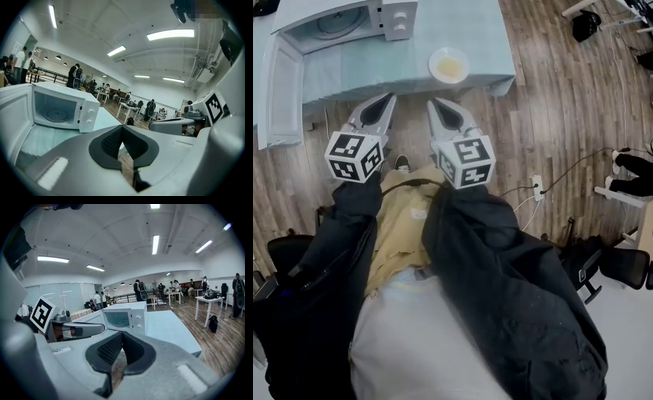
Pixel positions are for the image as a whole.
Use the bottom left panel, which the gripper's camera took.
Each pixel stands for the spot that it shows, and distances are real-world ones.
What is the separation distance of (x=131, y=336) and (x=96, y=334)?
0.101 meters

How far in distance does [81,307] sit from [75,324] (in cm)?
361.7

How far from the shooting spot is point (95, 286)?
4.125 m

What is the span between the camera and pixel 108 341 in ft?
0.213

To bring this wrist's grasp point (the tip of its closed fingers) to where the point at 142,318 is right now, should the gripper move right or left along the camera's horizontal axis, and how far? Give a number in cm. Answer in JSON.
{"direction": "right", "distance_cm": 13.6}

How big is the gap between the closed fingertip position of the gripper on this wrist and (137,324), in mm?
339

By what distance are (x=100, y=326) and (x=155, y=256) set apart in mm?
4540

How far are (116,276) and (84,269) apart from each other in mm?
2362

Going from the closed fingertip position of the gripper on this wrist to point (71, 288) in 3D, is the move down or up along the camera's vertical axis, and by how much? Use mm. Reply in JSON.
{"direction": "up", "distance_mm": 803}

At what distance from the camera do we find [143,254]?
10.069 ft

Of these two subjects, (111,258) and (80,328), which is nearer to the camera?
(80,328)

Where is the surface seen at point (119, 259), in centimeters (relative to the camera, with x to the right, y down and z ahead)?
(-25.5, -293.7, 343.7)

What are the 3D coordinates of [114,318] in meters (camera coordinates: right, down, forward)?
(-0.116, 0.226, 0.752)

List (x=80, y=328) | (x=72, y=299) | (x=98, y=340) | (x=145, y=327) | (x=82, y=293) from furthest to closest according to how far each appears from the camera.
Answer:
(x=82, y=293) > (x=72, y=299) > (x=145, y=327) > (x=80, y=328) > (x=98, y=340)

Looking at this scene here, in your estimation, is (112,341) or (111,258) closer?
(112,341)

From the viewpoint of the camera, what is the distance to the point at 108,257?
3.022 metres

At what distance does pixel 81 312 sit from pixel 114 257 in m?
3.627

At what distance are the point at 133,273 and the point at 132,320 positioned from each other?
3932 millimetres

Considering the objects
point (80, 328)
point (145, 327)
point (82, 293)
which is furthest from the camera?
point (82, 293)

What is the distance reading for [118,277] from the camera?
409.2 cm

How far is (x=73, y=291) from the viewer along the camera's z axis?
8.297 ft

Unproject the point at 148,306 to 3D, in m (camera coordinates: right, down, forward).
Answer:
(1.551, 0.299, 3.542)

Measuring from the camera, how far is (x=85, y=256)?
2304 mm

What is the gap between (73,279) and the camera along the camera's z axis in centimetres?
253.3

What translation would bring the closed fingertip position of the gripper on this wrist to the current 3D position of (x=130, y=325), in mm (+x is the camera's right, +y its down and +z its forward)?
(64, 150, 374)

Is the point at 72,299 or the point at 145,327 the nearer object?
the point at 145,327

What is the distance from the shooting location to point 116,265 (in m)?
3.888
